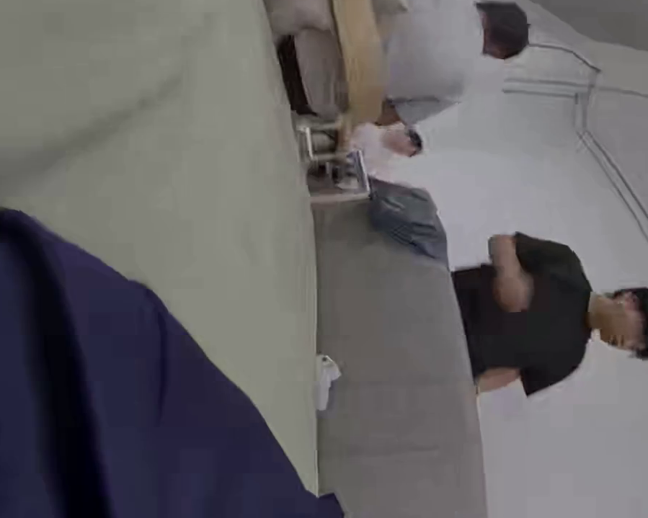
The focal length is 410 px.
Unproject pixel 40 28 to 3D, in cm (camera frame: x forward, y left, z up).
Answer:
(11.8, 10.0, 9.7)

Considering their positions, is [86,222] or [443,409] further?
[443,409]

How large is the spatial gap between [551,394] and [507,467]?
53.6 cm

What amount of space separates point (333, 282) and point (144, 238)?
93.1 cm

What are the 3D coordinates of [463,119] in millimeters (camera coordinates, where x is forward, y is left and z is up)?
(3906, -1415, 1400)

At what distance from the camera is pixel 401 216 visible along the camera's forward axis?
3.827 feet

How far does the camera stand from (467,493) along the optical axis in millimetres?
752

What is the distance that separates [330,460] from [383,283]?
48.0cm

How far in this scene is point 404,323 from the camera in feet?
3.344

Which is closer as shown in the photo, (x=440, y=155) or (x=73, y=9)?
(x=73, y=9)

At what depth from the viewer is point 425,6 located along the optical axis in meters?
0.952

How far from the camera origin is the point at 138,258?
7.43 inches

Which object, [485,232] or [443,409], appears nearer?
[443,409]

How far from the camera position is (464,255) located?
2.858 metres

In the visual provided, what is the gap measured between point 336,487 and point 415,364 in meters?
0.339

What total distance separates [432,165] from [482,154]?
54.4cm

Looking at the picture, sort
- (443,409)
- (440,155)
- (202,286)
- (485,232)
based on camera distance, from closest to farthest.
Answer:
(202,286) < (443,409) < (485,232) < (440,155)

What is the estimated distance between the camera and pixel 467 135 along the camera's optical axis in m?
3.853

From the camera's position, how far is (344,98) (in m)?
1.078

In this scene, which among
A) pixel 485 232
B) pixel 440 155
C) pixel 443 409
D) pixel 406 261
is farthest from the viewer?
pixel 440 155

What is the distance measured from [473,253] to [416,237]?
1.886m

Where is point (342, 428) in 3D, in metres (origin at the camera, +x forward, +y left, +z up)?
(0.863, -0.051, -0.372)

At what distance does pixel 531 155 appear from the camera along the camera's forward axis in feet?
11.867
